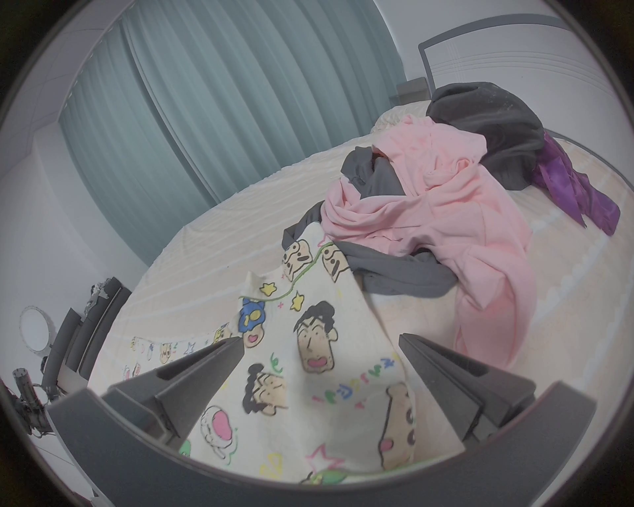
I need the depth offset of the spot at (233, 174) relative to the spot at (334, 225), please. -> about 96.5 centimeters
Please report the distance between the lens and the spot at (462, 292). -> about 10.0 centimeters
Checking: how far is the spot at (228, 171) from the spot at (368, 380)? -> about 146.0 centimeters
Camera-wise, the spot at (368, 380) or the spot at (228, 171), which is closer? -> the spot at (368, 380)
